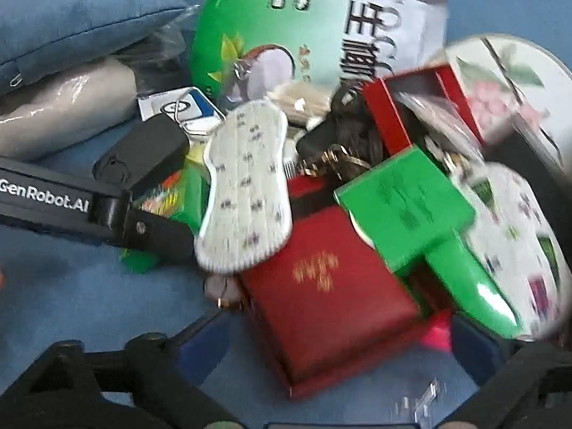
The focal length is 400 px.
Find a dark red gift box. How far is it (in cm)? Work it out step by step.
Location: (330, 295)
Edge pixels: (293, 229), (367, 369)
Span in pixels = sqrt((367 - 293)^2 + (369 - 229)^2) = 158 px
Actual span: about 8.3 cm
Distance from the camera = focal length * actual span / span in pixels = 400 * 8.3 / 158 = 21.0 cm
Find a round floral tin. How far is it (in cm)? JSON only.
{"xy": [517, 86], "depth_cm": 35.2}
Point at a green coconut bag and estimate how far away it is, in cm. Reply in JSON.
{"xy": [310, 28], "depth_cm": 39.4}
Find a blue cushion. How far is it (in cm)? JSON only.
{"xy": [48, 23], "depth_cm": 23.5}
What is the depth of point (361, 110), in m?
0.31
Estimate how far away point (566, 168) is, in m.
0.36
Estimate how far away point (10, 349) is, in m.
0.17
